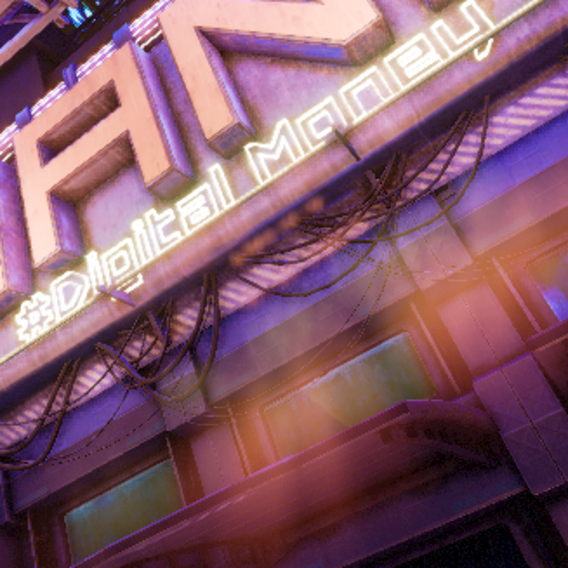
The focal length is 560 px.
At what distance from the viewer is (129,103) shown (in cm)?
1000

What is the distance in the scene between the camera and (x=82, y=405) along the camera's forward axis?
11.1 metres

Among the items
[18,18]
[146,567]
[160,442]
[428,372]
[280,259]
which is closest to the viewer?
[146,567]

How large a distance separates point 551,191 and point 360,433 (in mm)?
5565

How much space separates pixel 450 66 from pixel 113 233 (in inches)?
256

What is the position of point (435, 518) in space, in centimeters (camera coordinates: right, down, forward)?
(204, 313, 771)

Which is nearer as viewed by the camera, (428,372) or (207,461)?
(428,372)

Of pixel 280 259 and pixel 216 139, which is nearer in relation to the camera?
pixel 216 139

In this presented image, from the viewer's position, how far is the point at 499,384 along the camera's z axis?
7.55m

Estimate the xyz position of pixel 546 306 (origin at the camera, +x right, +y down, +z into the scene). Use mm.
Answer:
(3816, 310, 8091)

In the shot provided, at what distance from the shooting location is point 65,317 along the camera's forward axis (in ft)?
31.5

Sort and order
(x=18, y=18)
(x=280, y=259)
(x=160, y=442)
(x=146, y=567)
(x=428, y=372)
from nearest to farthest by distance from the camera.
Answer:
1. (x=146, y=567)
2. (x=428, y=372)
3. (x=280, y=259)
4. (x=160, y=442)
5. (x=18, y=18)

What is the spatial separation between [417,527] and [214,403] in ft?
12.5

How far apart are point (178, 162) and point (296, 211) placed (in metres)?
2.21

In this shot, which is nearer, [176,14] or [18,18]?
[176,14]

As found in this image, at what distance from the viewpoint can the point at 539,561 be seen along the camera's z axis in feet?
24.6

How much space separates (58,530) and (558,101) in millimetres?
11821

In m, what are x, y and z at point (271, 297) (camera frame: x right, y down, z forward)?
(-0.21, 0.22, 9.68)

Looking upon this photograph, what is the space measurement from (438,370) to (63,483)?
7.38 m

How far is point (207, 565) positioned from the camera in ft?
24.0

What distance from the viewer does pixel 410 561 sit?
27.6 ft

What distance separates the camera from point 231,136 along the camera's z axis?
8.91 m

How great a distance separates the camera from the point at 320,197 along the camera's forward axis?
28.9 ft
